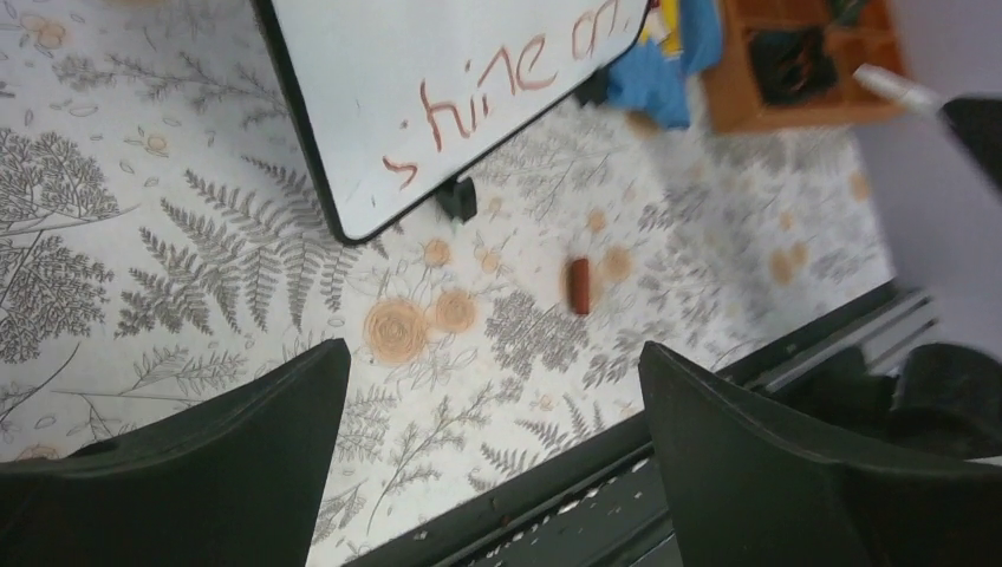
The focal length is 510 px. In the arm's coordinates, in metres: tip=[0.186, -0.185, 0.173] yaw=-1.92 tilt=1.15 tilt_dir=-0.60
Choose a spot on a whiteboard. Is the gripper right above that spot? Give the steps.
Whiteboard: at (418, 77)
Spot straight below the gripper: (358, 373)
Error right in the image ≈ -0.003 m
Error up in the image ≈ 0.135 m
Image right, in the arm's axes = (cos(yaw), sin(yaw)) = (cos(-1.92), sin(-1.92)) = (-0.342, -0.940)
Image up, in the arm's axes = (-sin(yaw), cos(yaw)) = (0.940, -0.342)
Move = error right × image right + error up × image up = -0.003 × (-0.342, -0.940) + 0.135 × (0.940, -0.342) = (0.128, -0.043) m
New position = tip + move = (0.186, -0.185) + (0.128, -0.043) = (0.314, -0.228) m
Length of the move = √(0.128² + (-0.043)²) = 0.135 m
Lined up (within 0.02 m)? 0.135 ≥ 0.02, so no
